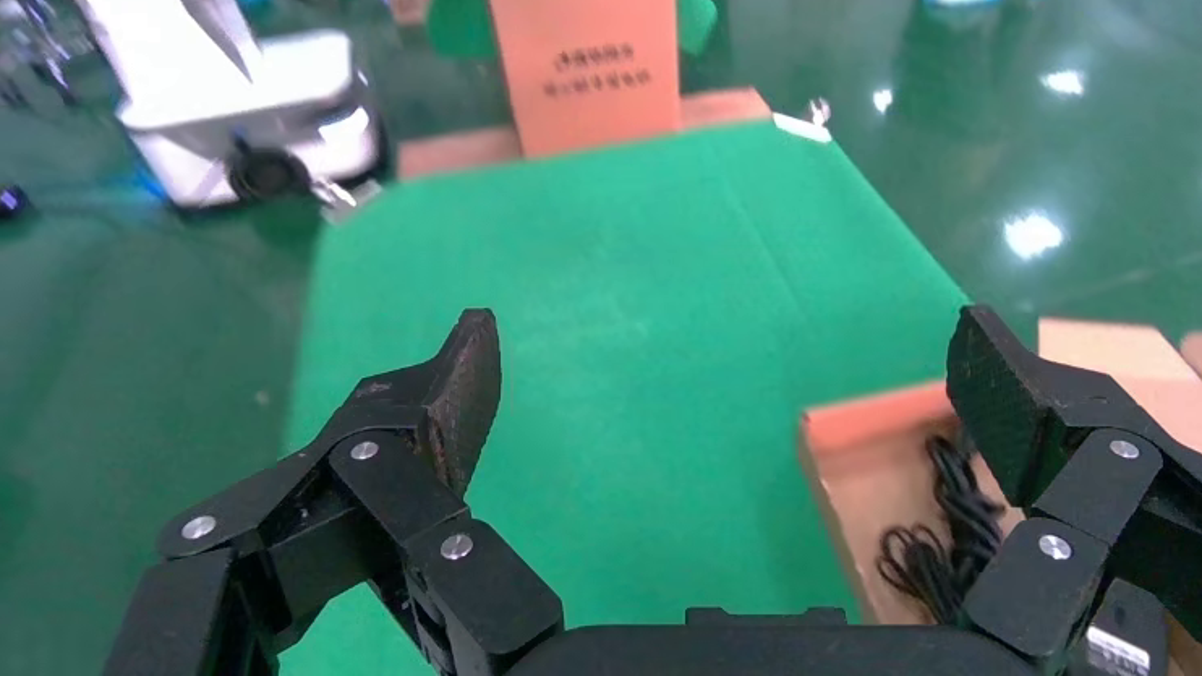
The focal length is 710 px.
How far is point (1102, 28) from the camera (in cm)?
270.9
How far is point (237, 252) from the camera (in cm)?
194.7
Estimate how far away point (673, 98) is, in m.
1.793
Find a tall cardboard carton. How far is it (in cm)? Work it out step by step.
Location: (585, 18)
Opposite edges: (494, 28), (675, 17)
Apparent size = √((675 − 494)² + (28 − 17)²) = 181 px
True size ≈ 41.3 cm
Distance = focal length × true size ÷ apparent size = 710 × 41.3 ÷ 181 = 162.0 cm
